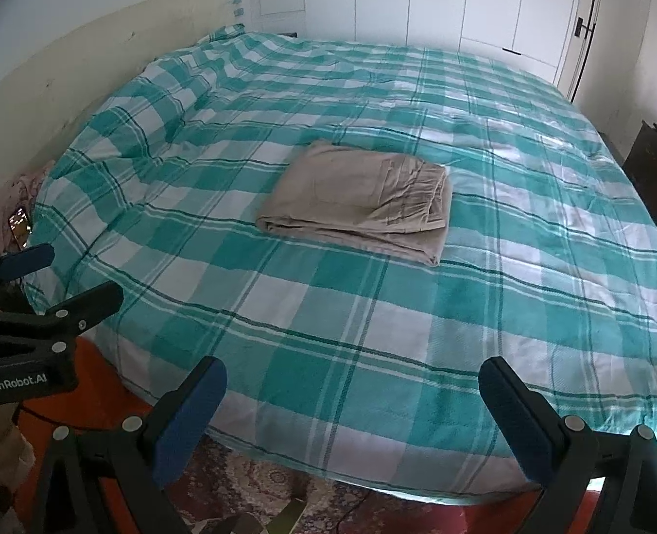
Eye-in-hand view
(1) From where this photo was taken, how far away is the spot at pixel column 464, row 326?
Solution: Somewhere near 35.6 centimeters.
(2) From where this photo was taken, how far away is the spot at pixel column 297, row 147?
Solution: Somewhere near 63.5 centimeters.
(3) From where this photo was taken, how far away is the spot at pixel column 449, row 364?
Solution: Somewhere near 32.1 centimeters.
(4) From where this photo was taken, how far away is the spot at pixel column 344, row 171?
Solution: Somewhere near 52.8 centimeters.
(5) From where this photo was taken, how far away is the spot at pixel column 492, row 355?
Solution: Somewhere near 32.2 centimeters.
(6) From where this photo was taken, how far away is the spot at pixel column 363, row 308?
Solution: Somewhere near 38.1 centimeters.
